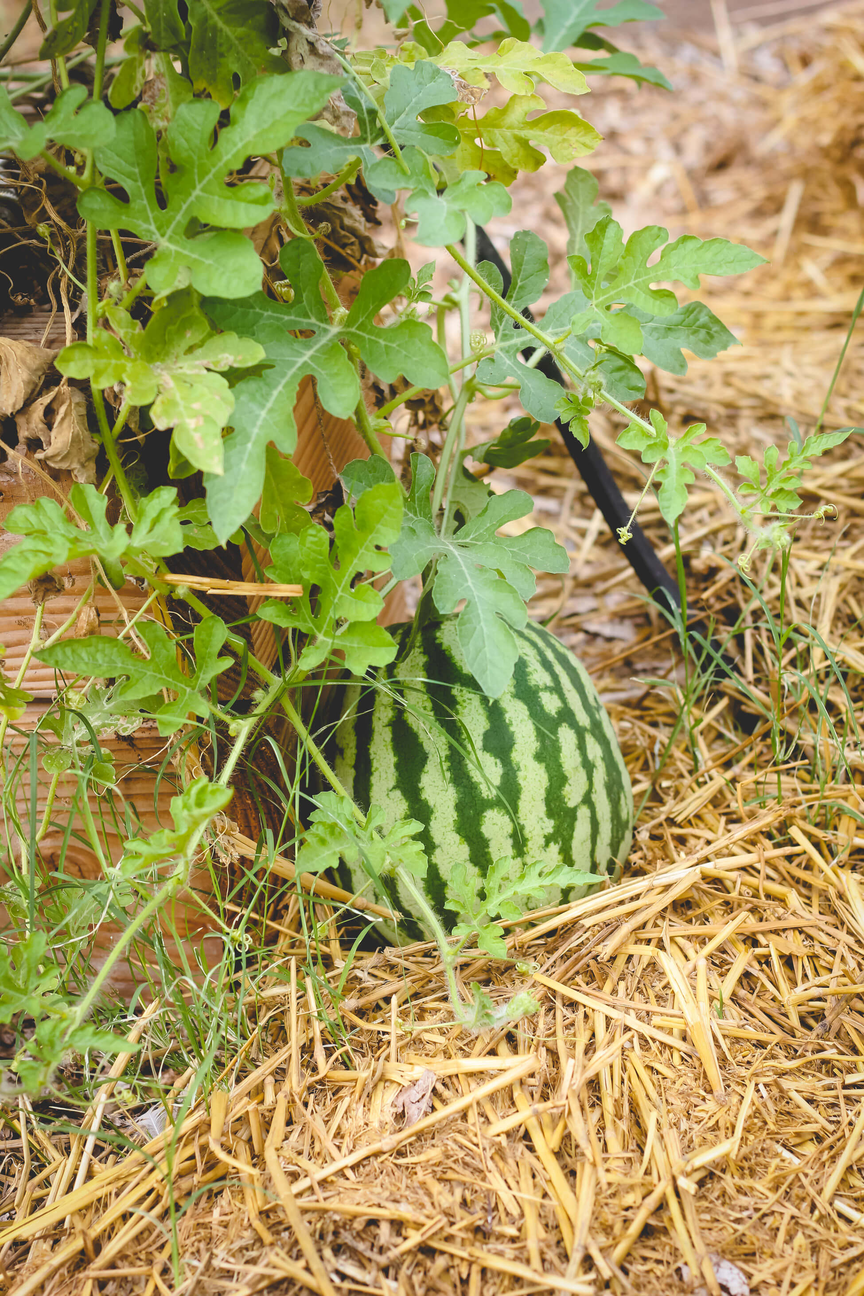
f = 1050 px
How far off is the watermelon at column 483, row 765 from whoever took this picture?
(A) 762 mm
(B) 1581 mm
A

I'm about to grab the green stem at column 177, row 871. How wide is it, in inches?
0.3 in

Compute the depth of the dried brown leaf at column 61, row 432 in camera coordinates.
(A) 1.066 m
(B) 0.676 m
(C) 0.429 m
B

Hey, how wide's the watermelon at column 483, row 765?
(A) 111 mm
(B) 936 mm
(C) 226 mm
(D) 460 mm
C

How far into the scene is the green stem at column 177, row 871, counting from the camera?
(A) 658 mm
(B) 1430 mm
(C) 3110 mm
A

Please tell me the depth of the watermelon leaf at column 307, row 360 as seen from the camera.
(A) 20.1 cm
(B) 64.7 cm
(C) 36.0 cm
B

